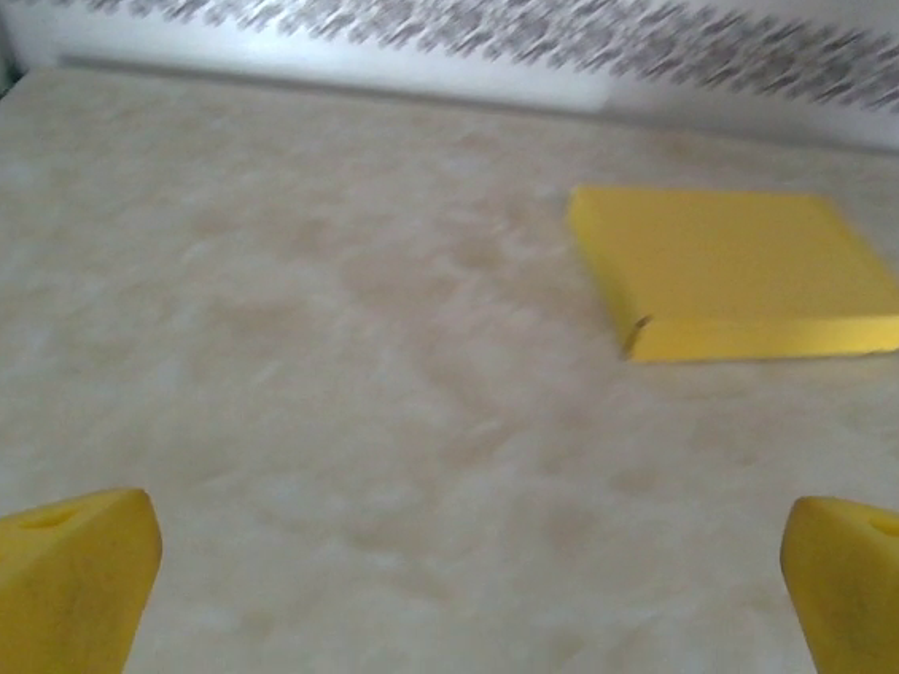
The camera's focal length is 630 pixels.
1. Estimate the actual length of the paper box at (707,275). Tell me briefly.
205 mm.
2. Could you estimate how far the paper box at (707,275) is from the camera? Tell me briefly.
Around 391 mm.
